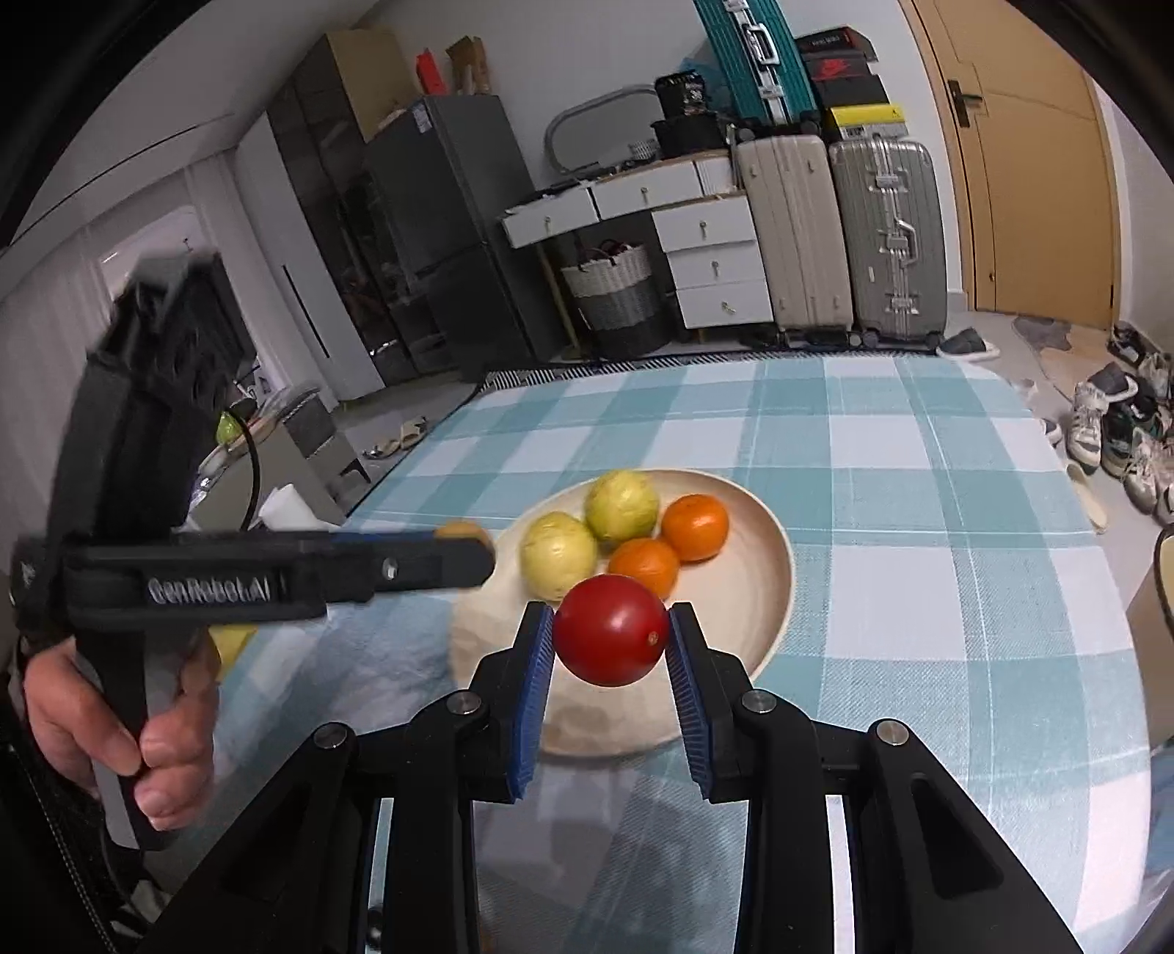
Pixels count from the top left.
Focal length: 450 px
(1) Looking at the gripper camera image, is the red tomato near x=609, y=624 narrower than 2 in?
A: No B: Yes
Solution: B
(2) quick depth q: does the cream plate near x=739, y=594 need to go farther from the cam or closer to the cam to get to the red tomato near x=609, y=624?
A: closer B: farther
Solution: A
